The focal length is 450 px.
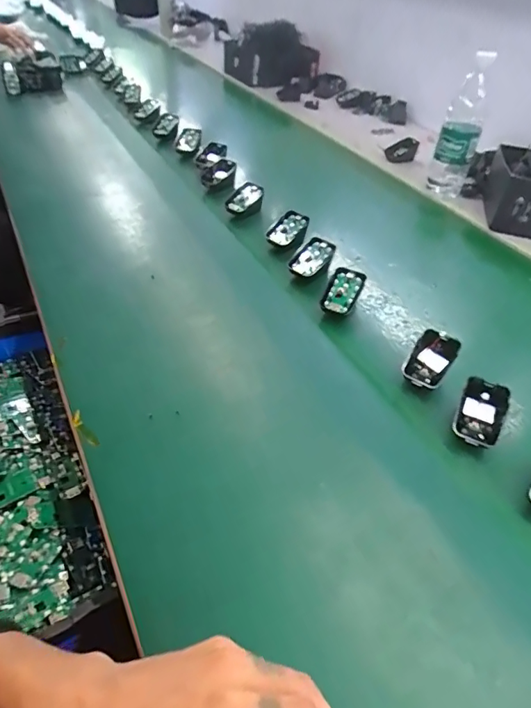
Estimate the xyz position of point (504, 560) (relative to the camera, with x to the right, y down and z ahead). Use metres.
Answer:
(0.195, 0.169, 0.371)

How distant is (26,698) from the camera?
24.2cm

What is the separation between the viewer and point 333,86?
1341mm

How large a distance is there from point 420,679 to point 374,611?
0.05 meters

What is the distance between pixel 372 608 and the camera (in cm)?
33.7

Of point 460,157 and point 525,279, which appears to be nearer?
point 525,279

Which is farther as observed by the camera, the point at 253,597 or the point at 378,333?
the point at 378,333

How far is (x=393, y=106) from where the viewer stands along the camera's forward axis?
1.26 meters

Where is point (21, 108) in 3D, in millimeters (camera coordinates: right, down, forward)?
(-718, -722, 1335)

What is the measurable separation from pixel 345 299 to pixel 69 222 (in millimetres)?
580

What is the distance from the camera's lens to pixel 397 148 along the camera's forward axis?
38.56 inches

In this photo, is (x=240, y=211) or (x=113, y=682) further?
(x=240, y=211)

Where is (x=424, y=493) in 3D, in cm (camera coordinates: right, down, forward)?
(14.5, 12.7, 41.2)

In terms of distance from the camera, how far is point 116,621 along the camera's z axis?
0.37m

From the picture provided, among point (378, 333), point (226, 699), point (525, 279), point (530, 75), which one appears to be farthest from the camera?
point (530, 75)

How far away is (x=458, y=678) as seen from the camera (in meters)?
0.30

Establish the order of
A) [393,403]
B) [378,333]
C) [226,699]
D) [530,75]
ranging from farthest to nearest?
[530,75] → [378,333] → [393,403] → [226,699]

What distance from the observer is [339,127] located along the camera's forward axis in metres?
1.26

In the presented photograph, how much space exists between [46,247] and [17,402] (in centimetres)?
36.2

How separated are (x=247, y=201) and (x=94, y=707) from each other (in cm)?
68.4

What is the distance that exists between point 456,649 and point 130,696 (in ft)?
0.72

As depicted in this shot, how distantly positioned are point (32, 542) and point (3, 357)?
0.983ft

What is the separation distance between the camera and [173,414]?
45.8 cm
